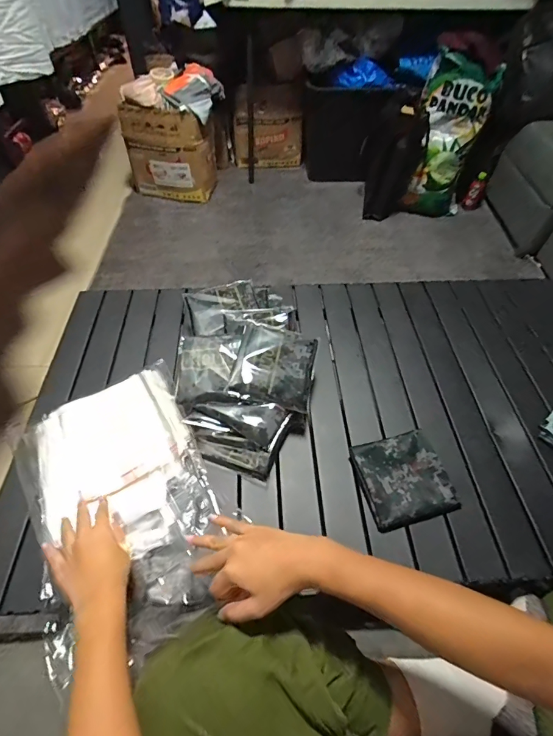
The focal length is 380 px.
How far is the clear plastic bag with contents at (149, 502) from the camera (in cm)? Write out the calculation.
Opposite edges: (91, 394), (134, 678)
Actual span ≈ 41.0 cm
Apparent span = √((134 − 91)² + (678 − 394)²) = 287 px
Distance = focal length × actual span / apparent span = 380 × 41.0 / 287 = 54.3 cm
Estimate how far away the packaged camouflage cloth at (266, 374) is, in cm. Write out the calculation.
Opposite edges: (235, 361), (313, 382)
Actual span ≈ 13.1 cm
Apparent span = √((313 − 235)² + (382 − 361)²) = 81 px
Distance = focal length × actual span / apparent span = 380 × 13.1 / 81 = 61.5 cm
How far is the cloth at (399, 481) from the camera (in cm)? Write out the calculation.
Opposite edges: (385, 438), (417, 523)
Actual span ≈ 13.4 cm
Apparent span = √((417 − 385)² + (523 − 438)²) = 91 px
Distance = focal length × actual span / apparent span = 380 × 13.4 / 91 = 56.0 cm
